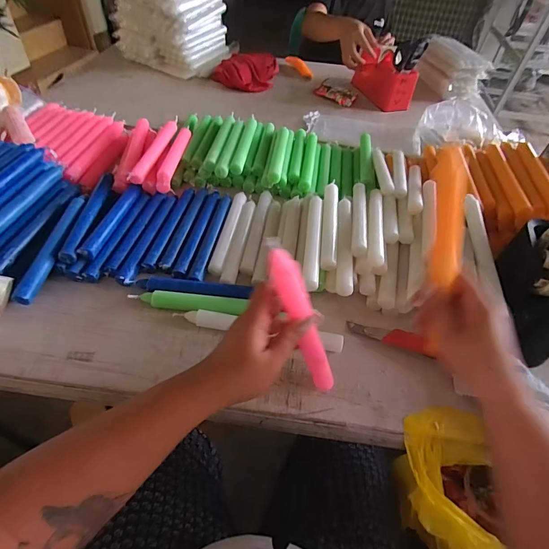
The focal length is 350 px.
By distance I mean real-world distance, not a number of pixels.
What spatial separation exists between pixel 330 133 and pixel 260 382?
0.70 metres

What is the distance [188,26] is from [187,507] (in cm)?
108.7

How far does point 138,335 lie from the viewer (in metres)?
0.45

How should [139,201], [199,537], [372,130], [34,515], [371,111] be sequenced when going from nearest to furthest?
[34,515] < [199,537] < [139,201] < [372,130] < [371,111]

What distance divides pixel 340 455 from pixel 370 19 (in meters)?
1.64

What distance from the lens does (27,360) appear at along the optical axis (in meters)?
0.42

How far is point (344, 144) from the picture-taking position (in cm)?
80.3

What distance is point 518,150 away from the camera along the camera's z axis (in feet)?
2.14

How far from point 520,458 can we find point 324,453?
0.32m

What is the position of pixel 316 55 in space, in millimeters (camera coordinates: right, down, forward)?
(182, -950, 1529)

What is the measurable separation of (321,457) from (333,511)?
8.7cm

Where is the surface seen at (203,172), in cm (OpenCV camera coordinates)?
(-13.0, -18.6, 64.5)

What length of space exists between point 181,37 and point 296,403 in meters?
1.01

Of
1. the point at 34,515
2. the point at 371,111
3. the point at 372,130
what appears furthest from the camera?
the point at 371,111

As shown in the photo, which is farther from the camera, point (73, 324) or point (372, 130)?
point (372, 130)

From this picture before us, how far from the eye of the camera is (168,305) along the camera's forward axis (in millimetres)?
464

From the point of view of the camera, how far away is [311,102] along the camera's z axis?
96.1cm

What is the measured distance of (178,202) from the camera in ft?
1.99

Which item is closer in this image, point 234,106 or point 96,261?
point 96,261

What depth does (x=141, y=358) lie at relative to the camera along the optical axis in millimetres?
425

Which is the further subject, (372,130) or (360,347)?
(372,130)

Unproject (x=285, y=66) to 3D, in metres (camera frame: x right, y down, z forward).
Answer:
(0.035, -0.689, 1.166)

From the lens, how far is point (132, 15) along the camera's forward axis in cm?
97.9
